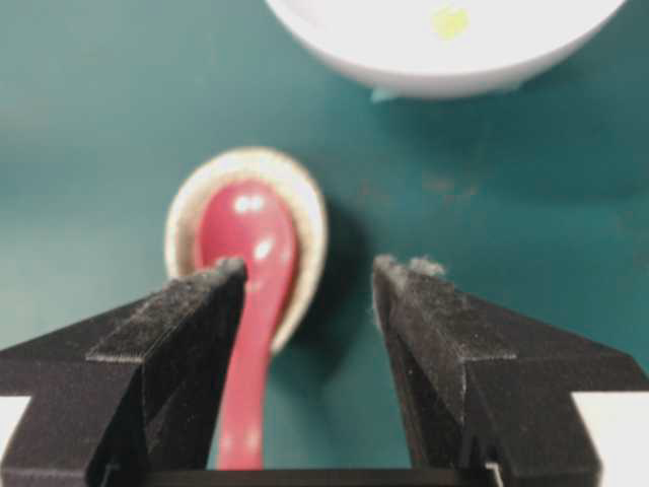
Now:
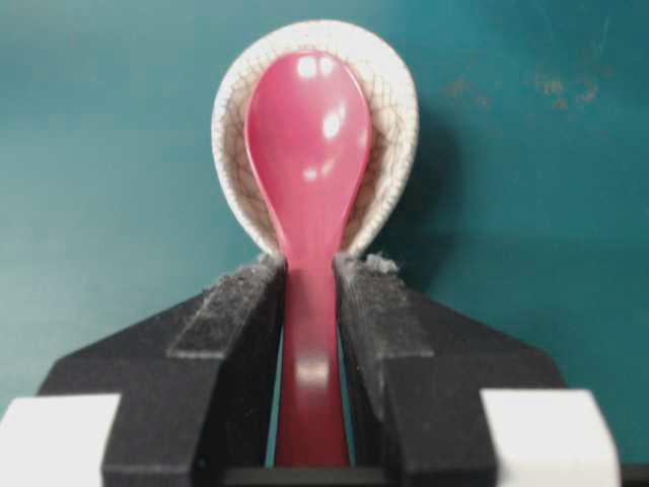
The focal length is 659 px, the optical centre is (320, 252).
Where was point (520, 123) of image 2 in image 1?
[416, 218]
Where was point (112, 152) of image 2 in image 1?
[93, 253]
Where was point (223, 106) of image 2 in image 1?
[175, 225]
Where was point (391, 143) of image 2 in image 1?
[307, 250]
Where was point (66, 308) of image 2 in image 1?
hidden
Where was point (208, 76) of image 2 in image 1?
[168, 183]
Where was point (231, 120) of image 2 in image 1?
[182, 237]
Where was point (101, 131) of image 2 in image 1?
[84, 234]
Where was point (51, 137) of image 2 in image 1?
[44, 241]
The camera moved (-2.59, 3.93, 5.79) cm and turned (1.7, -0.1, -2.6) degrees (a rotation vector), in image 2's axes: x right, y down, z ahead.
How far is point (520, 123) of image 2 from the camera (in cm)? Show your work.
Match in image 1: (416, 218)
Lens distortion: small
Corrected for the turn = (416, 218) rotated by (-1.7, 0.1, 2.6) degrees = (418, 242)
Shift in y = 242 - 123 = 119 px
Pixels from centre = 242 - 252 = -10 px
Depth = (focal length * move down - pixels from centre * move ahead) / shift = (659 * 3.93 - (-10) * 5.79) / 119 = (2589.87 - (-57.9)) / 119 = 2647.77 / 119 = 22.3 cm
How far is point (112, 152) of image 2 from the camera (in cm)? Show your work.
Match in image 1: (93, 253)
Lens distortion: small
Corrected for the turn = (93, 253) rotated by (-1.7, 0.1, 2.6) degrees = (94, 262)
Shift in y = 262 - 152 = 110 px
Pixels from centre = 262 - 252 = 10 px
Depth = (focal length * move down - pixels from centre * move ahead) / shift = (659 * 3.93 - 10 * 5.79) / 110 = (2589.87 - 57.9) / 110 = 2531.97 / 110 = 23.0 cm
